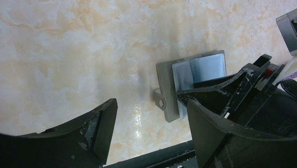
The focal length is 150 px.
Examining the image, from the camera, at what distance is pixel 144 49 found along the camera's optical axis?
0.240 m

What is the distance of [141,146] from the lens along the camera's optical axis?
0.810 feet

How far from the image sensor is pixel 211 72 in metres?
0.297

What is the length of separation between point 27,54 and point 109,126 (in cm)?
13.5

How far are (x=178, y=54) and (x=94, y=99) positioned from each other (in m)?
0.160

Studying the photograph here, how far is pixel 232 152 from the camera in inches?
2.57

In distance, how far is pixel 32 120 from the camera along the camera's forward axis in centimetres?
17.6

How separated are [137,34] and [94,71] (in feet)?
0.281

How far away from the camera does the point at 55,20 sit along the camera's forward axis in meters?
0.181

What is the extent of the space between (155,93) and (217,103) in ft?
0.313

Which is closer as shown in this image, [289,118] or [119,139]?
[289,118]

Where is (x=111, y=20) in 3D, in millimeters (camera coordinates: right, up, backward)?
(-56, 90, -213)

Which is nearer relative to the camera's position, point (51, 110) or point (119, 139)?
point (51, 110)

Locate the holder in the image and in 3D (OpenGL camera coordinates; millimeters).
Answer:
[167,94], at (28, -18, -259)

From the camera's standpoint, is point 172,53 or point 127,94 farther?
point 172,53

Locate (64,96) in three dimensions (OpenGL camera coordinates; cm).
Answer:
(-11.0, -1.5, -19.0)

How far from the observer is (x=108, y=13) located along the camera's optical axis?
211mm

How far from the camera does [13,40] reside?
16.4 centimetres
